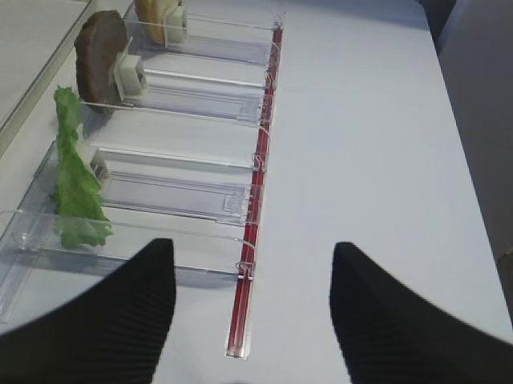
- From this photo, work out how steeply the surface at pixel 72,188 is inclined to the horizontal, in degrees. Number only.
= 71
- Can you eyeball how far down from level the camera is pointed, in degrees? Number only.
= 55
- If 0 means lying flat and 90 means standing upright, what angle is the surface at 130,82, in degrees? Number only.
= 85
